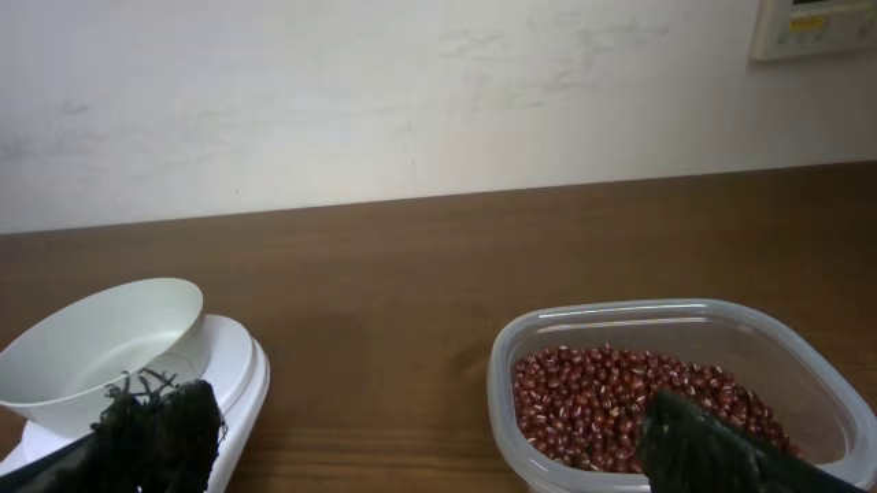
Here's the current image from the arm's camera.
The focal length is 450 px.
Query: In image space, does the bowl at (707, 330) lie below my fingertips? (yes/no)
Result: No
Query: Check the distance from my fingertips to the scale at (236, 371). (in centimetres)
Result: 26.1 cm
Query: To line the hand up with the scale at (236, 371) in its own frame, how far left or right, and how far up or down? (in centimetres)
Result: 14.0 cm left, then 13.7 cm down
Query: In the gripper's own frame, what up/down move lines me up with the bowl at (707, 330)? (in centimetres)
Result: 8.0 cm down
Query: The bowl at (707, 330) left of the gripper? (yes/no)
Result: No
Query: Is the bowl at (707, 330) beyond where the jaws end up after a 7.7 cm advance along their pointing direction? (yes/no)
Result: Yes
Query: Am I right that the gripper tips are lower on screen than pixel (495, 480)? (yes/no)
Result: No
